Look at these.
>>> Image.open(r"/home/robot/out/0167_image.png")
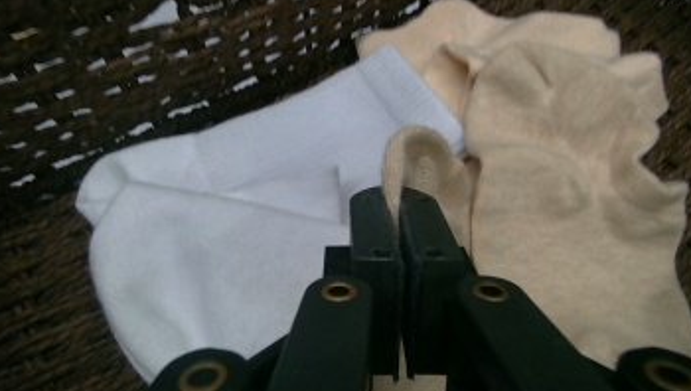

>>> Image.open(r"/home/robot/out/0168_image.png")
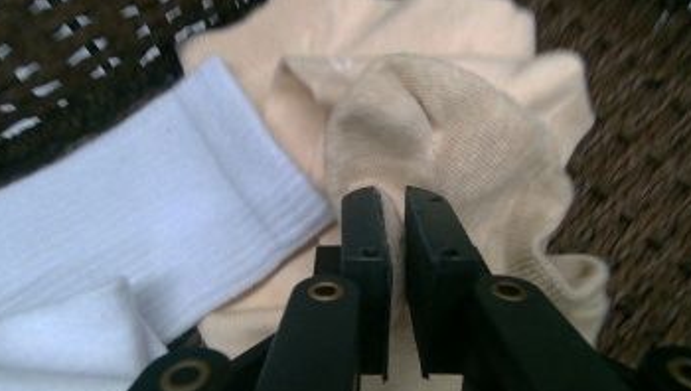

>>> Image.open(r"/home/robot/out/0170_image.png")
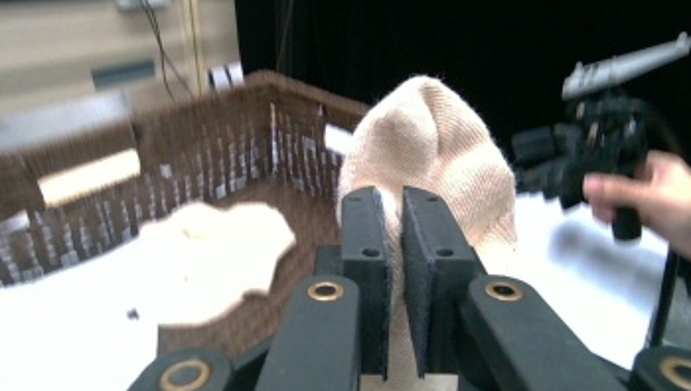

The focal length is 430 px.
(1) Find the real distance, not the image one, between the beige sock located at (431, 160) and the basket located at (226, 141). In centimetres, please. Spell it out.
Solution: thirty-five centimetres
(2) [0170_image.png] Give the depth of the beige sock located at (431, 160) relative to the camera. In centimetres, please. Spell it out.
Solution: twelve centimetres
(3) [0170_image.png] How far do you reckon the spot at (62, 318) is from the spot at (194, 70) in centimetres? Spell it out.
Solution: one hundred fifty-four centimetres
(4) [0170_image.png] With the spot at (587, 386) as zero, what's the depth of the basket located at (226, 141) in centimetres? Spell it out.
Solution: thirty-nine centimetres
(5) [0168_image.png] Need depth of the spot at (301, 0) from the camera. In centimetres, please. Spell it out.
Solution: sixteen centimetres
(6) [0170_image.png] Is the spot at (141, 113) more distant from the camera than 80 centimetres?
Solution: no
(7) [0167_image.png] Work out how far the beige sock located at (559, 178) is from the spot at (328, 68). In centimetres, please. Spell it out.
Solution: twelve centimetres
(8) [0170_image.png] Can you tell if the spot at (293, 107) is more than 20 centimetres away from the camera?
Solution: yes
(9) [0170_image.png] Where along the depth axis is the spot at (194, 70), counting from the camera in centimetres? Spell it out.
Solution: one hundred sixty-seven centimetres
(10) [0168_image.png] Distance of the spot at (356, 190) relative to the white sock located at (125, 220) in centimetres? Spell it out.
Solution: eight centimetres
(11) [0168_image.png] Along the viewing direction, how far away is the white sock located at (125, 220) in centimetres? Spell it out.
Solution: thirteen centimetres
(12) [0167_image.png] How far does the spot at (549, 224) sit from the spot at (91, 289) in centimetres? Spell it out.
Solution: eighteen centimetres
